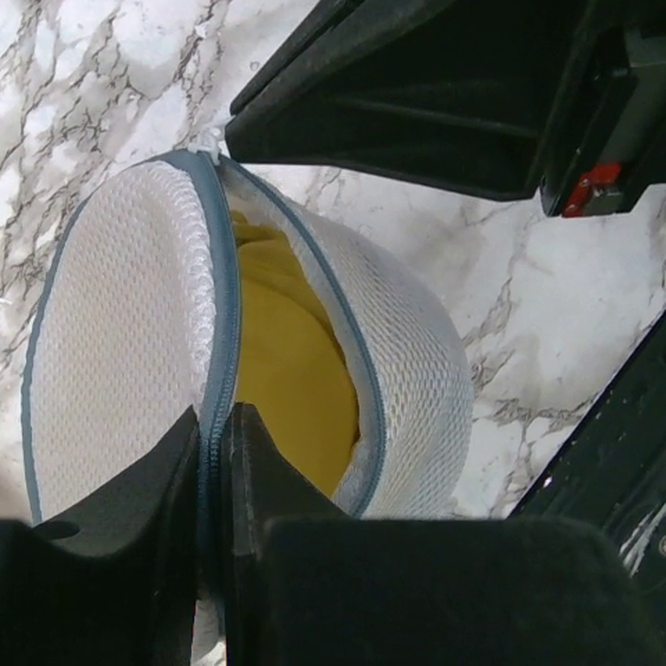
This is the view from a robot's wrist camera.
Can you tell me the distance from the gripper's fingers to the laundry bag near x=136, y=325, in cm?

Approx. 4.7 centimetres

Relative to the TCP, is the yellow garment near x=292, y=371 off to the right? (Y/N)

Y

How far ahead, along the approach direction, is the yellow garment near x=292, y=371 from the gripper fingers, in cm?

Approx. 2.3 centimetres

